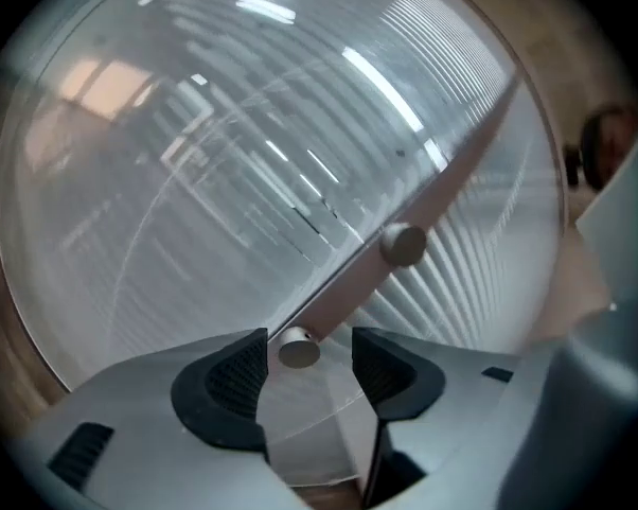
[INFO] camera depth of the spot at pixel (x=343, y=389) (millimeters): 162
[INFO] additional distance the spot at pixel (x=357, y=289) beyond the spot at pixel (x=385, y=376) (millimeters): 51
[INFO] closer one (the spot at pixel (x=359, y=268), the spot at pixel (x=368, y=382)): spot at pixel (x=368, y=382)
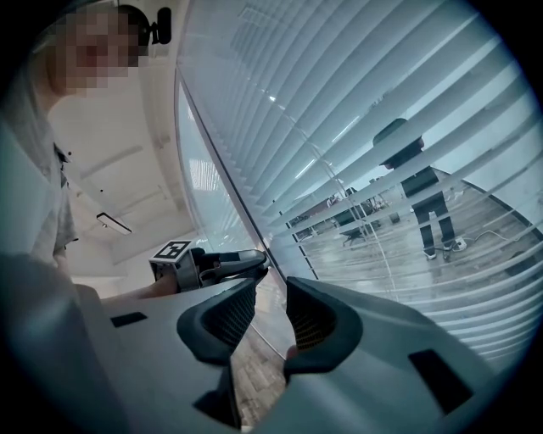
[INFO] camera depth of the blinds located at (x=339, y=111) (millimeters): 92
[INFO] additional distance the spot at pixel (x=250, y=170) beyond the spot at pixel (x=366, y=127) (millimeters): 152
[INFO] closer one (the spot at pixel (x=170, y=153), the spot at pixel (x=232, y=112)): spot at pixel (x=232, y=112)
